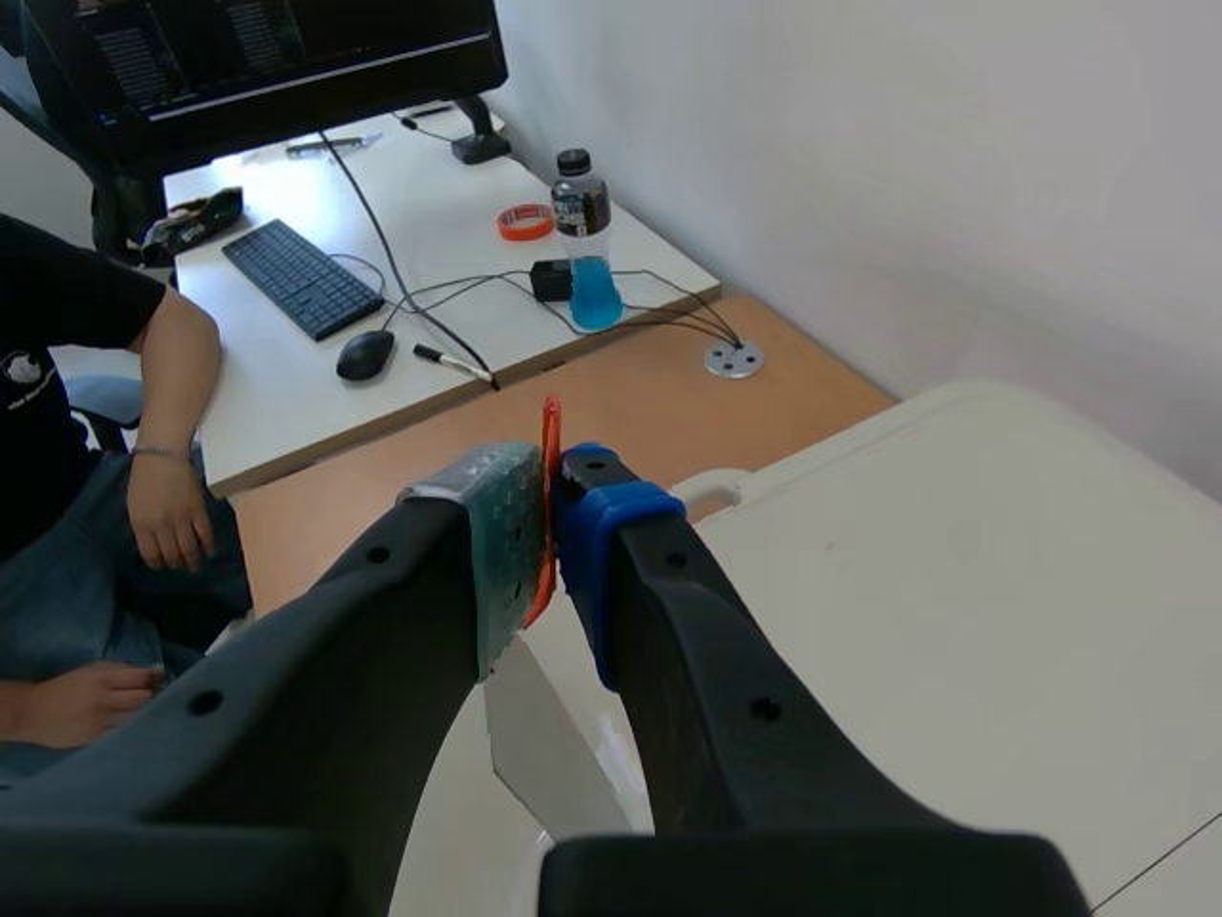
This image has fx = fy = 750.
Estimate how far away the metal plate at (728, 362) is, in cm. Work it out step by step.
Real size ≈ 7.2 cm
Opposite edges: (705, 364), (762, 357)
Size in pixels = √((762 - 705)² + (364 - 357)²) = 57 px
Distance from the camera = focal length · real size / size in pixels = 750 · 7.2 / 57 = 94.7 cm
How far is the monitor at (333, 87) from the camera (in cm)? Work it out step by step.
Real size ≈ 62.3 cm
Opposite edges: (56, 87), (489, 87)
Size in pixels = 489 - 56 = 433 px
Distance from the camera = focal length · real size / size in pixels = 750 · 62.3 / 433 = 107.9 cm
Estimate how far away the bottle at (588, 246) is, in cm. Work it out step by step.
Real size ≈ 22.9 cm
Opposite edges: (573, 149), (601, 329)
Size in pixels = √((601 - 573)² + (329 - 149)²) = 182 px
Distance from the camera = focal length · real size / size in pixels = 750 · 22.9 / 182 = 94.4 cm
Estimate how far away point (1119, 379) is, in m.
0.603
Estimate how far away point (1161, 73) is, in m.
0.486
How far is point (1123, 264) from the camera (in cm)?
56.0
